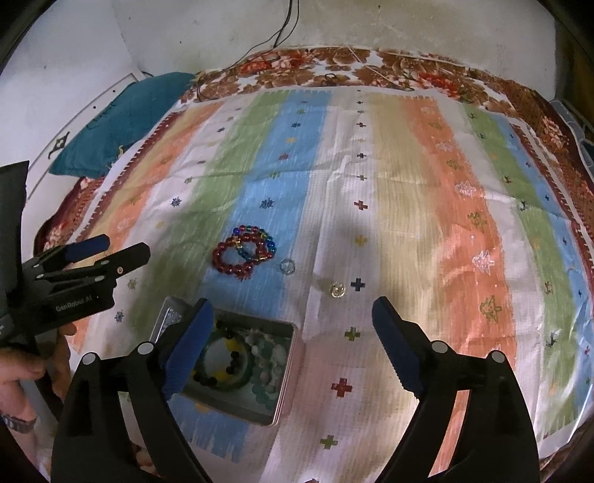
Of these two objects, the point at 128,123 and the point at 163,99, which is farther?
the point at 163,99

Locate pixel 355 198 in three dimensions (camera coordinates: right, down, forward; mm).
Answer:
(85, -64, 315)

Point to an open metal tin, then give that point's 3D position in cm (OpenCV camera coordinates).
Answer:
(238,372), at (-6.3, 14.0, 21.4)

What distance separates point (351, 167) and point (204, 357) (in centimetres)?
34.7

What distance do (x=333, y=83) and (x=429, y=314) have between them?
682mm

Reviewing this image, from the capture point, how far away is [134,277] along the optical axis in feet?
0.980

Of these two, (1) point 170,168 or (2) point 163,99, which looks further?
(2) point 163,99

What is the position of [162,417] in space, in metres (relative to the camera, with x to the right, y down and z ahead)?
(-0.038, 0.049, 0.041)

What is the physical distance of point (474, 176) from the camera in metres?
0.316

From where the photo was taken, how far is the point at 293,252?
0.950ft

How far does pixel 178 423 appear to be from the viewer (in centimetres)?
17.3

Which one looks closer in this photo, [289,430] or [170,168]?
[289,430]

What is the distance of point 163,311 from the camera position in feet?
0.655

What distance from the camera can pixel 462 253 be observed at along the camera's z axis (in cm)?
24.9

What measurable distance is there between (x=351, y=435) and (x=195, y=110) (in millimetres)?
901

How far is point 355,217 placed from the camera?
0.298 metres

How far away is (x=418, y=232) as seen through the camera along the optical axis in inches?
10.78

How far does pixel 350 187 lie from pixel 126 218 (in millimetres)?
449
